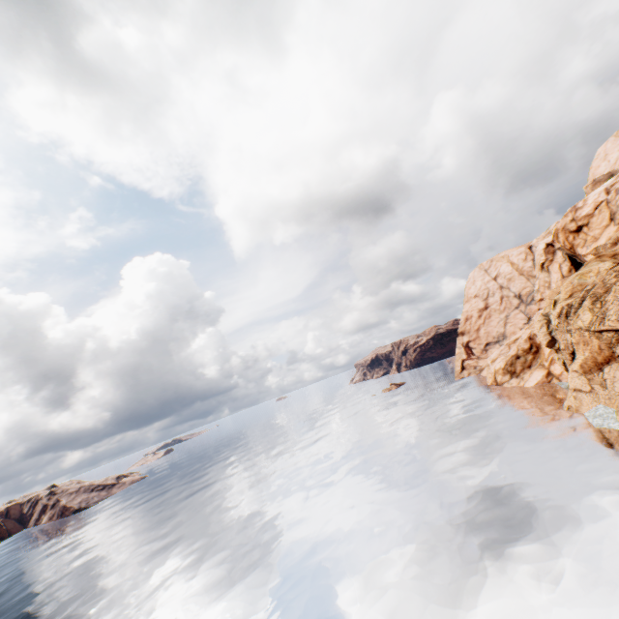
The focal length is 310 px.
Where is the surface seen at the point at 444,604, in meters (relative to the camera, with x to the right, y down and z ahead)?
(7.77, 17.02, 17.83)

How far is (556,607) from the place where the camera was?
15336 mm

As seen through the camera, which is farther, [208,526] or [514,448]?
[208,526]

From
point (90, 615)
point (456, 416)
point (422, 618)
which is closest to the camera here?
point (422, 618)

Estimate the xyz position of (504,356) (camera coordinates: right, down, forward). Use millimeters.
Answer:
(38942, 9373, 61844)

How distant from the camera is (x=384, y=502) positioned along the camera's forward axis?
105ft

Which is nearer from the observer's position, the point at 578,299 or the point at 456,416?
the point at 578,299

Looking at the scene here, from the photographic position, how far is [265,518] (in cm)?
3941

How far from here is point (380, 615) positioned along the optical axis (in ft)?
61.6

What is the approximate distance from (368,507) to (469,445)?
50.5 feet

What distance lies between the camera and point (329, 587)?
74.8 ft

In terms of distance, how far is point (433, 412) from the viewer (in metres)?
59.1

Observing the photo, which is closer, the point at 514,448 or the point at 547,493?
the point at 547,493

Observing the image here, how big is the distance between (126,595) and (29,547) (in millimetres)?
69536

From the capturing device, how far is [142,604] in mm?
30266

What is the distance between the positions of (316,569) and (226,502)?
105 ft

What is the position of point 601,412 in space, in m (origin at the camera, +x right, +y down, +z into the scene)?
(30.77, 10.87, 32.66)

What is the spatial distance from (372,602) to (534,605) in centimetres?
929

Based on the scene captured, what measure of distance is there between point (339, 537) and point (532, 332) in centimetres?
5033

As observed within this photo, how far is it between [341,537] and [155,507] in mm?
58089

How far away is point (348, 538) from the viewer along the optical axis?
28.2m

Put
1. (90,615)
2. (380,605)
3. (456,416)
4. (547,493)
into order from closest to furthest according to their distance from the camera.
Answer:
(380,605), (547,493), (90,615), (456,416)

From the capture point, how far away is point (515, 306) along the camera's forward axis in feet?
262
